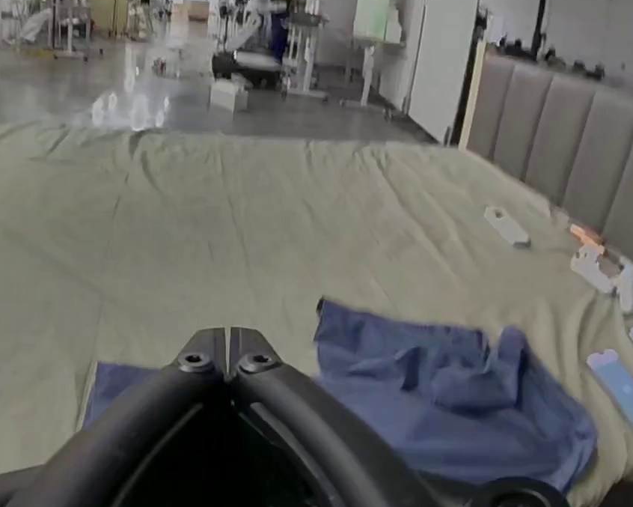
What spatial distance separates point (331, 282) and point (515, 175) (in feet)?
2.763

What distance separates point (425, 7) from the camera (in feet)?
10.724

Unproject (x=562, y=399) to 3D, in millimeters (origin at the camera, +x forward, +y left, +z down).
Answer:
(483, -314, 198)

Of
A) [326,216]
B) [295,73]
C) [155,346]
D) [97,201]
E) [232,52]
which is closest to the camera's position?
[155,346]

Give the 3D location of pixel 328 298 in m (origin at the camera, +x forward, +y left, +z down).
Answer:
(0.622, -0.019, 0.065)

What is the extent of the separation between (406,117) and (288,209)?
3499 mm

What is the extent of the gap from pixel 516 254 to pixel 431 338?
367mm

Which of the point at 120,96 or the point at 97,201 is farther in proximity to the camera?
the point at 120,96

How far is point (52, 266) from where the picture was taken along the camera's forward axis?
1.733ft

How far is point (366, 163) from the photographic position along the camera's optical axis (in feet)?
3.782

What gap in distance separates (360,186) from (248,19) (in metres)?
3.537

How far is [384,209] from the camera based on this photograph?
2.997 ft

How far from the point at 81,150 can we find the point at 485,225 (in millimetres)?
956

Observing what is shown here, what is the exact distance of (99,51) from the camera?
192.69 inches

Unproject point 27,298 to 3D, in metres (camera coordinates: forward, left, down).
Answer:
(0.463, 0.360, 0.077)

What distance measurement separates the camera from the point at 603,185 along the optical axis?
36.02 inches

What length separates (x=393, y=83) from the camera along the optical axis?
4062 mm

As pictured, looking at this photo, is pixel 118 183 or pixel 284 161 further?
pixel 284 161

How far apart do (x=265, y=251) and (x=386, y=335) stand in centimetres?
24.1

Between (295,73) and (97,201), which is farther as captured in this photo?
(295,73)

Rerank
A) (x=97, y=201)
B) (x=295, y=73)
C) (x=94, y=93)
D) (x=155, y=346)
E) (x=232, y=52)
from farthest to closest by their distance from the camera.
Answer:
1. (x=295, y=73)
2. (x=232, y=52)
3. (x=94, y=93)
4. (x=97, y=201)
5. (x=155, y=346)

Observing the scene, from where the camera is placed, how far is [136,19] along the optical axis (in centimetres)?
586.3

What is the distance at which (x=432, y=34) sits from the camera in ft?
10.396
